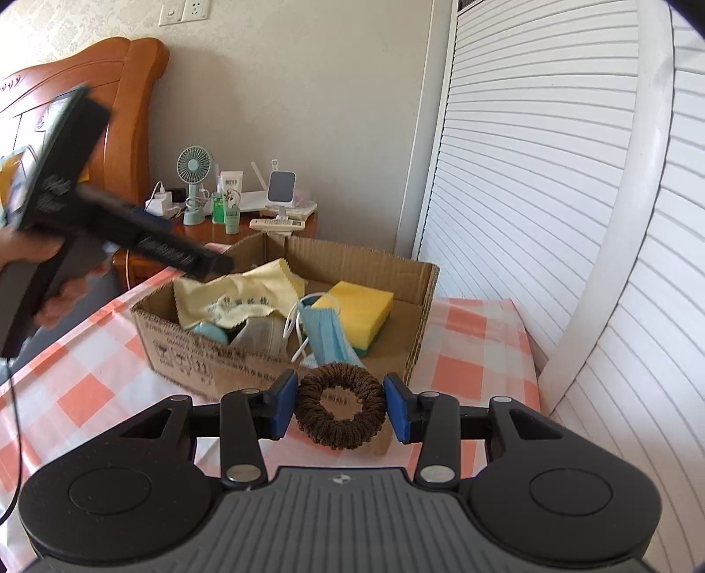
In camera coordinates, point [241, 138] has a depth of 882 mm.
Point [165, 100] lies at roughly 780 mm from the camera.
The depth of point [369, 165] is 951 mm.
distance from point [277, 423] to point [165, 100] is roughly 1098 mm
